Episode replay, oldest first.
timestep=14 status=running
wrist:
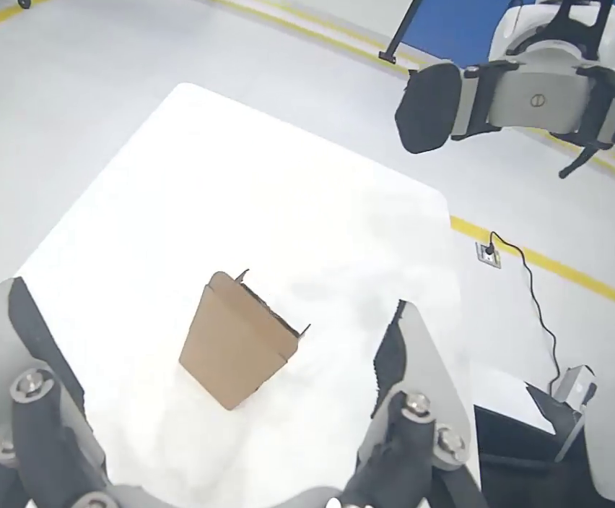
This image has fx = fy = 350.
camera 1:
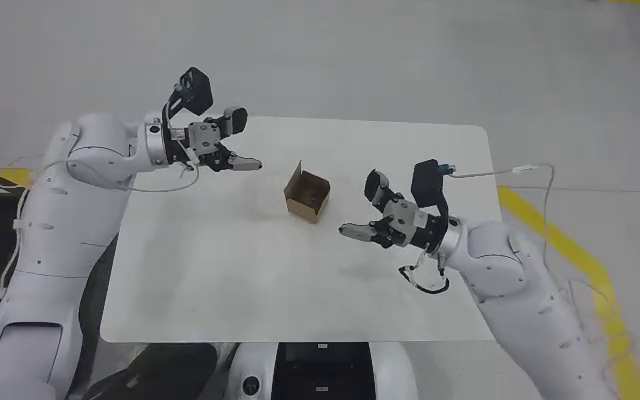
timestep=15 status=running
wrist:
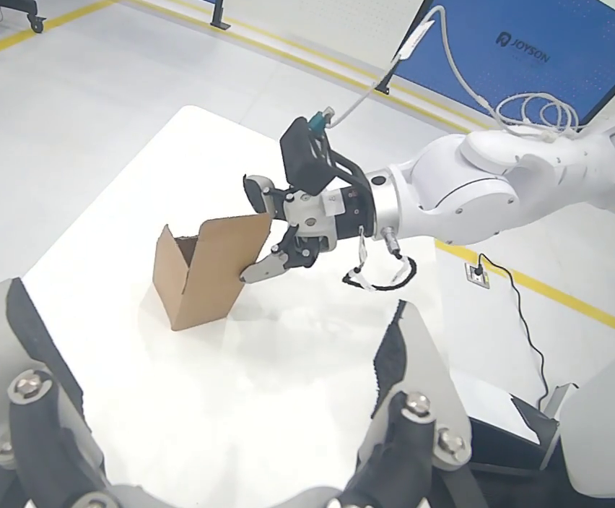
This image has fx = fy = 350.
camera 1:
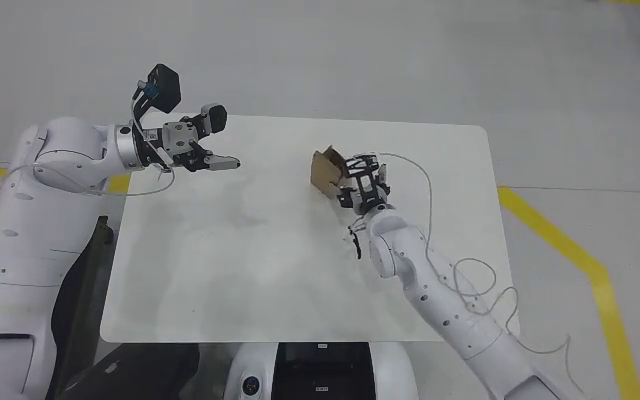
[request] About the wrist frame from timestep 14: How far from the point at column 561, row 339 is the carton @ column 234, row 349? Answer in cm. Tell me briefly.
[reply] Around 184.4 centimeters.
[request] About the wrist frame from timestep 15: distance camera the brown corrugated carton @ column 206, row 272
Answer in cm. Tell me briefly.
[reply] 34.4 centimeters from the camera.
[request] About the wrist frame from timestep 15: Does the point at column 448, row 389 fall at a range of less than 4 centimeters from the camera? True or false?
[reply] false
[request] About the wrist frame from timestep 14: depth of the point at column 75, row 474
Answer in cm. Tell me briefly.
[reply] Looks like 5.5 centimeters.
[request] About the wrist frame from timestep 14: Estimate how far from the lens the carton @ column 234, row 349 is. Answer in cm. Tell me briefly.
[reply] Somewhere near 26.3 centimeters.
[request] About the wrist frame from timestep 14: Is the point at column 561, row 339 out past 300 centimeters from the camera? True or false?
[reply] false
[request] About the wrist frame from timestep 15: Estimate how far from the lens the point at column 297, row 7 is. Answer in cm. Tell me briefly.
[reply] 277.9 centimeters or so.
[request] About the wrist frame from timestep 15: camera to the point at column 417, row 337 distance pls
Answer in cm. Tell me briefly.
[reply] Its depth is about 11.2 centimeters.
